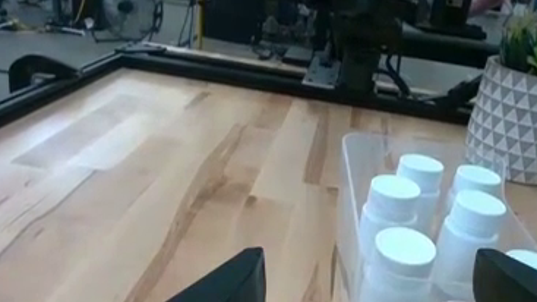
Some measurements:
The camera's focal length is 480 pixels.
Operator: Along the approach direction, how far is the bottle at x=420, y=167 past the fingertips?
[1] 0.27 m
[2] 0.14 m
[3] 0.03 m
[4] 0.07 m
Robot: 1
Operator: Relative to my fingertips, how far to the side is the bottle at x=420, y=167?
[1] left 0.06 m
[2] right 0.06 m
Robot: 2
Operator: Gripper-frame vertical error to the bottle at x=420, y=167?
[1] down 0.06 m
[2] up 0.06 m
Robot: 1
